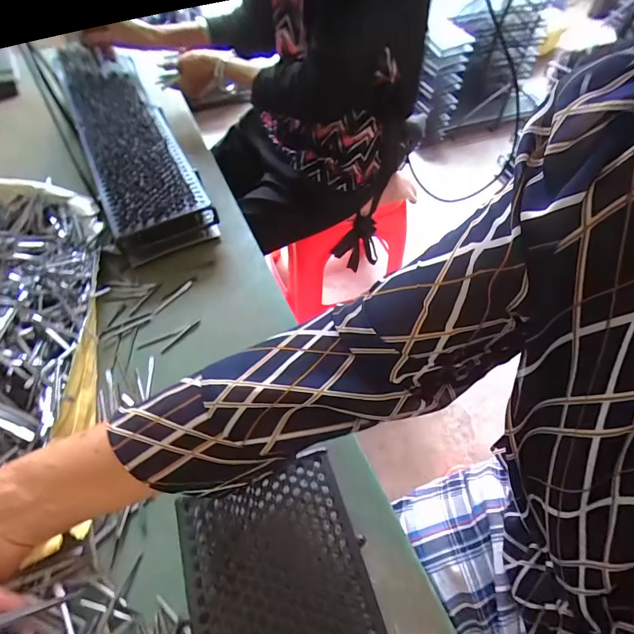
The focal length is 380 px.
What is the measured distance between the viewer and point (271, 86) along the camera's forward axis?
76.1 cm

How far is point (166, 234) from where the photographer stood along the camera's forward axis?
1.860 ft

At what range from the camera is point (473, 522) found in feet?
1.389

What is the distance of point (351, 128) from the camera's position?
68.8cm

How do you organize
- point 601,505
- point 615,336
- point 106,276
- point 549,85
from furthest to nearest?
point 549,85 → point 106,276 → point 601,505 → point 615,336

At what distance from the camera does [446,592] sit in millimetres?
400

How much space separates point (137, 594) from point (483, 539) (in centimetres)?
35.7

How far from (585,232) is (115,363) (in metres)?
0.515

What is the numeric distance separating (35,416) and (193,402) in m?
0.263

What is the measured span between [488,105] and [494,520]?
201.4 cm

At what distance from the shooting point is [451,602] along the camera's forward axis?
0.396 meters

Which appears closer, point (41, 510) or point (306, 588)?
point (41, 510)

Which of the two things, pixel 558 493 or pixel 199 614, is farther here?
pixel 199 614

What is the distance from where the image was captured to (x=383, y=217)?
90.9 centimetres

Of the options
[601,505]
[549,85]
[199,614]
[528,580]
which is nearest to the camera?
[601,505]

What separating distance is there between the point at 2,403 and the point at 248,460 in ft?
0.987

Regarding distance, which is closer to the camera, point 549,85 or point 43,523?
point 43,523

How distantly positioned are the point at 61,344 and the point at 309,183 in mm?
507

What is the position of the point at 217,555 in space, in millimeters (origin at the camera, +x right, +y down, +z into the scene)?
(-84, 202, 318)

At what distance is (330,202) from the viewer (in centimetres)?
77.6

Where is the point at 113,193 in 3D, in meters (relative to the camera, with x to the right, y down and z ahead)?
(-0.306, -0.185, 0.567)

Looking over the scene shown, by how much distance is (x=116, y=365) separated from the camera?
494mm

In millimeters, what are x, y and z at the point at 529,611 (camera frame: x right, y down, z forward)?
(196, 272, 347)
